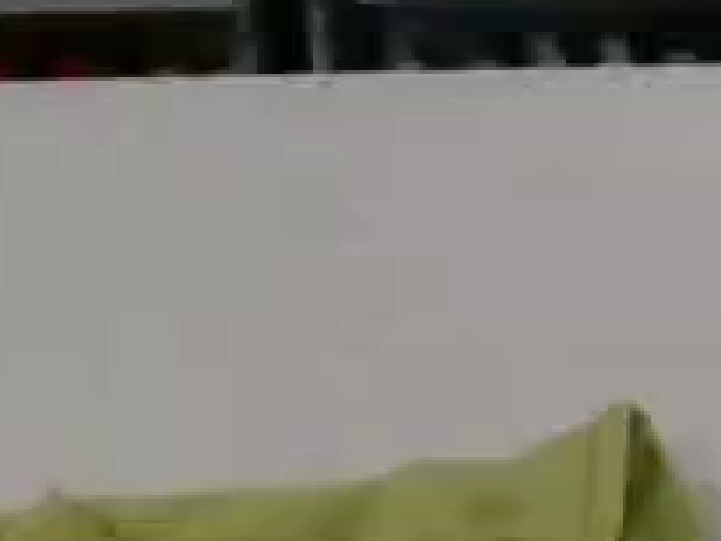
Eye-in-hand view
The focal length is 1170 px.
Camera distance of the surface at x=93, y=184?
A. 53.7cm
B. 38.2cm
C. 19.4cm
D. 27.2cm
A
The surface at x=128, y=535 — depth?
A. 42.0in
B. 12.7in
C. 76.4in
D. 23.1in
B
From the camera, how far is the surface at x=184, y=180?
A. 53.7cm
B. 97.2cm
A
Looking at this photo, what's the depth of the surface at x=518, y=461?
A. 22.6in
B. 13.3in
B
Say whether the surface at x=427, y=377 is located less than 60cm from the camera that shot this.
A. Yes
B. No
A
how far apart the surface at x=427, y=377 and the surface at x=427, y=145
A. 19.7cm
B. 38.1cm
A
